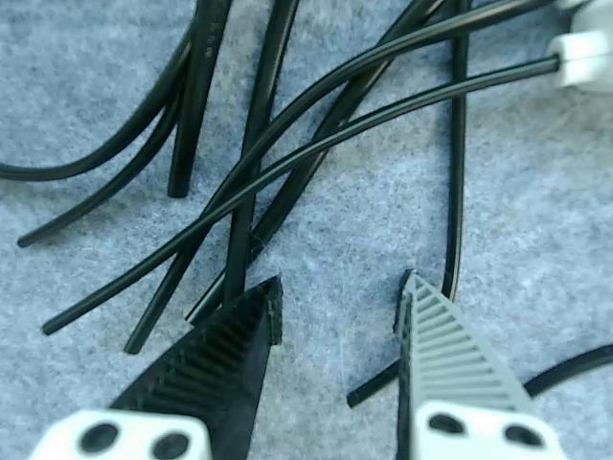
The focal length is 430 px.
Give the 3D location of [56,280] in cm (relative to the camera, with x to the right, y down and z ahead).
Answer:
(-9.4, 1.8, 16.2)

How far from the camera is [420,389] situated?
0.087 meters

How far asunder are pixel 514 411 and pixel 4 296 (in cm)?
17.6

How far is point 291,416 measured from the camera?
0.569 feet

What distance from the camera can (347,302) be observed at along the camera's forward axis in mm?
157

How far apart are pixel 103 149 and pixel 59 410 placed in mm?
118

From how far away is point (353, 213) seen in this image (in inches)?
5.82

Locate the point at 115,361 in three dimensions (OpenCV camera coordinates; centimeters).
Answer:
(-7.6, 5.1, 17.1)

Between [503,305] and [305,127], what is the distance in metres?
0.093

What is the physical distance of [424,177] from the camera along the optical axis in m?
0.142

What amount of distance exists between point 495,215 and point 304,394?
0.320 feet

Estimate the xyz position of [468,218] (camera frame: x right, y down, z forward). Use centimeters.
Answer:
(5.4, -0.4, 14.6)

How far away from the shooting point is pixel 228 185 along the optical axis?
0.133 m

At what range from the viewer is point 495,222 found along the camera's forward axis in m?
0.146

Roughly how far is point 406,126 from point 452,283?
55 millimetres

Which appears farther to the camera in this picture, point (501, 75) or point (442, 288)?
point (442, 288)

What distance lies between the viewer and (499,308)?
15.5 cm

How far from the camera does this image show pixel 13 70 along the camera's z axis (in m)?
0.138

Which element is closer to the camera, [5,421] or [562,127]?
[562,127]

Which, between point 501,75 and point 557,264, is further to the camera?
point 557,264

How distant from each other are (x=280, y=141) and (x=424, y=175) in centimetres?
4.9
